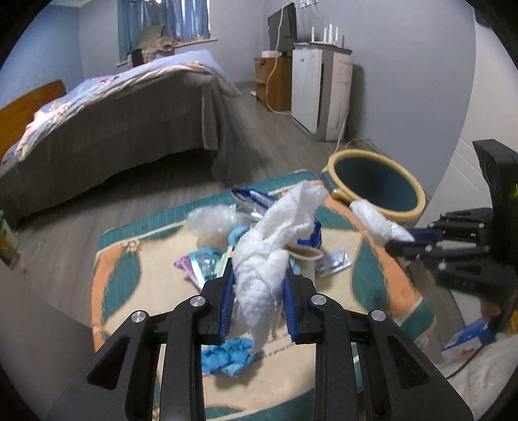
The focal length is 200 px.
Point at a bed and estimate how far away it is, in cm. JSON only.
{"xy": [129, 123], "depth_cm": 62.0}
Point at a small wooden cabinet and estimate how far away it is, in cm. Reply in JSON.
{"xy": [275, 84], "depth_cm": 136.9}
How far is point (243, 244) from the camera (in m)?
0.123
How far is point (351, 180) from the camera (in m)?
0.521
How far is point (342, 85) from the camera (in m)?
0.876
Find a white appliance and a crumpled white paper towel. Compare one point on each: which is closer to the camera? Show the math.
White appliance: at (320, 87), depth ~ 87.9 cm
Crumpled white paper towel: at (275, 245), depth ~ 12.1 cm
Depths: 12.1 < 87.9
Answer: crumpled white paper towel
